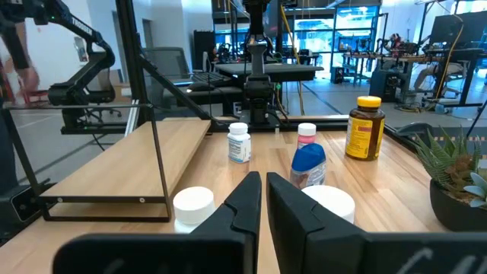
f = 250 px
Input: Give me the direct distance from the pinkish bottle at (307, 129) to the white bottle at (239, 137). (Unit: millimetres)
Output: 148
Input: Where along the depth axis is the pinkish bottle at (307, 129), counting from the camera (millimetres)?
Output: 539
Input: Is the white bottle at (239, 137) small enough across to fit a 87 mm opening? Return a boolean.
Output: True
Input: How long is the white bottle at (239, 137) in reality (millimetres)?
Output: 88
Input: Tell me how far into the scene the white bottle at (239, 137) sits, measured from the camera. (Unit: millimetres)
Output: 542
